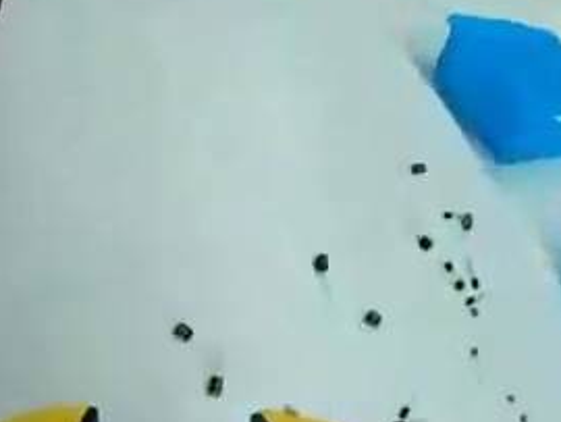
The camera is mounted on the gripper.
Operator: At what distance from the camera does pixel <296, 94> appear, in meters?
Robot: Close to 0.293 meters.
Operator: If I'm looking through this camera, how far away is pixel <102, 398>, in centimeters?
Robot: Around 16.5 centimeters.
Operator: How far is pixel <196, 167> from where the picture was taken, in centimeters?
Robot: It's about 24.2 centimeters away.
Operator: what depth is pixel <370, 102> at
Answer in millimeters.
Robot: It's about 305 millimeters away.
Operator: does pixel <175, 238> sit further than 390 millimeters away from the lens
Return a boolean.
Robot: false
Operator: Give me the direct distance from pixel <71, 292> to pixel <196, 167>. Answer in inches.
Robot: Roughly 3.8 inches.
